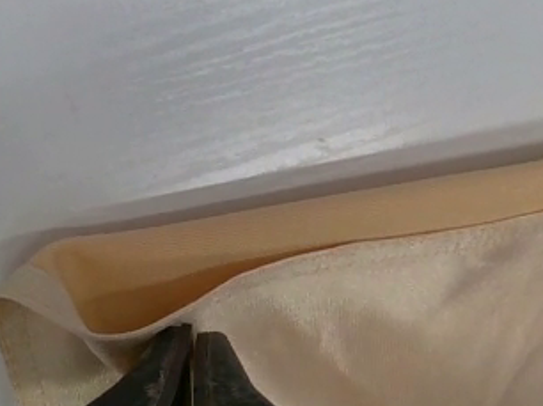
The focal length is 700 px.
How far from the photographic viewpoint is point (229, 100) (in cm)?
15.0

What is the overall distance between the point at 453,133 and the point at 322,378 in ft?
0.235

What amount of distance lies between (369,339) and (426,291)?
0.066 feet

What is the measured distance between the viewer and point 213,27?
144 mm

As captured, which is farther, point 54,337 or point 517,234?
point 517,234

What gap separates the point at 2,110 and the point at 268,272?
0.070 meters

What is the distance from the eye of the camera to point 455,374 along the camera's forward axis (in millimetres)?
206

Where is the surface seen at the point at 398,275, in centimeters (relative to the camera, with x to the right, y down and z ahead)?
(3.3, 1.9, 18.3)

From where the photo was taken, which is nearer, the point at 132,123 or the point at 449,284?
the point at 132,123

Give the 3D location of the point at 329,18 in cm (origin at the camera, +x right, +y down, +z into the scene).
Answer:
(1.2, -3.9, 15.3)

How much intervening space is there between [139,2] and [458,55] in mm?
77

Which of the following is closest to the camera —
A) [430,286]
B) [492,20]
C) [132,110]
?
[132,110]

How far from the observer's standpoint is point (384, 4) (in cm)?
15.7

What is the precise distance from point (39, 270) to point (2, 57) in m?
0.043

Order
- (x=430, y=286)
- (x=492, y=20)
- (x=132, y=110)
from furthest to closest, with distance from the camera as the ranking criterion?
(x=430, y=286) > (x=492, y=20) > (x=132, y=110)

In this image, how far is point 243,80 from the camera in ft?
0.492

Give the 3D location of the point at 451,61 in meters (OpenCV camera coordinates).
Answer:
(0.042, -0.033, 0.169)

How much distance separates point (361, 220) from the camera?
17.0 centimetres

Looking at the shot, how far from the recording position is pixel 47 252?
142 millimetres

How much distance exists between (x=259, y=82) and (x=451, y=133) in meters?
0.053

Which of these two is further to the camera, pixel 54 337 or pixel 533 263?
pixel 533 263

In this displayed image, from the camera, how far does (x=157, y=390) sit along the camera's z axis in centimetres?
10.1

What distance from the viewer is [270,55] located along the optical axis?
0.150 meters
